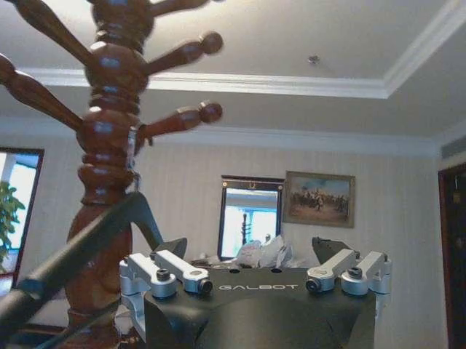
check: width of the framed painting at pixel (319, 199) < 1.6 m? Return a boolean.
true
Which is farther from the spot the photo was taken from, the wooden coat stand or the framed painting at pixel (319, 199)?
the framed painting
